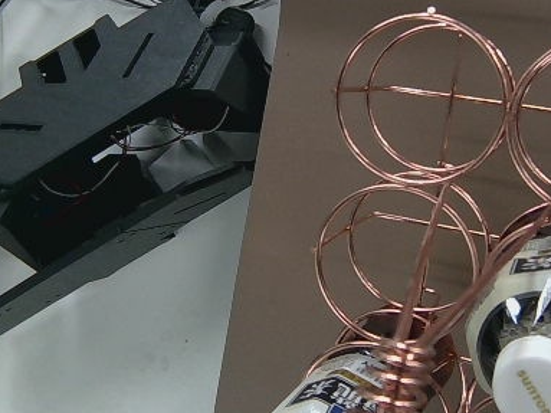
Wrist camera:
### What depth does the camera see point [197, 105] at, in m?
0.624

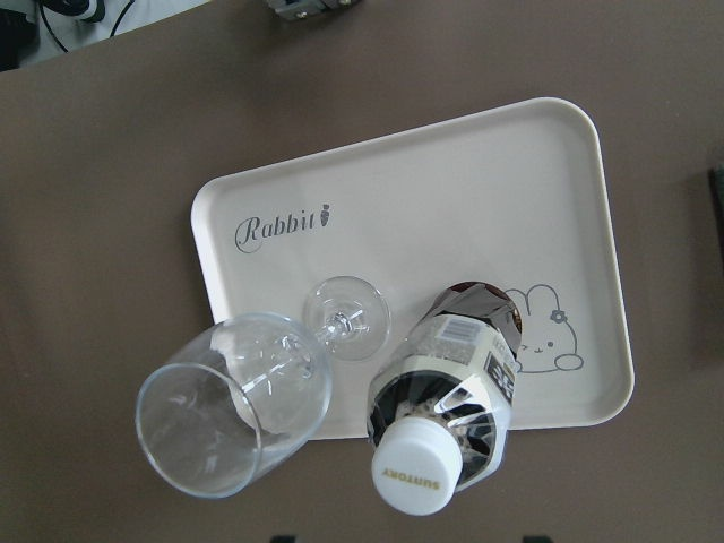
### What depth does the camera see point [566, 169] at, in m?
0.335

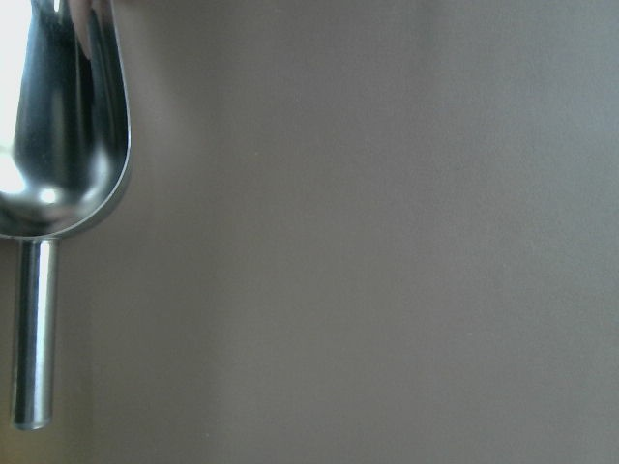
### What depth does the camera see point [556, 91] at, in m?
0.270

